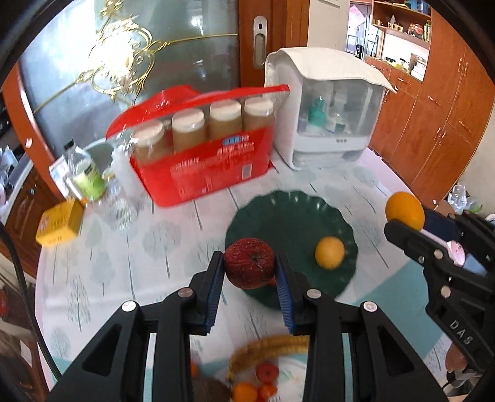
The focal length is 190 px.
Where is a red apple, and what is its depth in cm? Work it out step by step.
Pixel: (249, 266)
Edges: (224, 265), (275, 261)
Apparent size = sqrt((275 - 224)^2 + (265 - 261)^2) = 51 px
Actual size: about 3.1 cm
Distance from the camera = focal length * actual size / apparent size = 190 * 3.1 / 51 = 11.5 cm
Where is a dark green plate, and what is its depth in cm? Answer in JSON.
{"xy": [291, 216], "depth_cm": 37.2}
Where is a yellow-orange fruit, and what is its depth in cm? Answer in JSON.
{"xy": [329, 252], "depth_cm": 28.4}
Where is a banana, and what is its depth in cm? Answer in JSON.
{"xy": [269, 348], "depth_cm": 20.9}
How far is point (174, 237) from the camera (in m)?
0.358
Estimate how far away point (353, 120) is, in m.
0.372
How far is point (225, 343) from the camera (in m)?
0.241
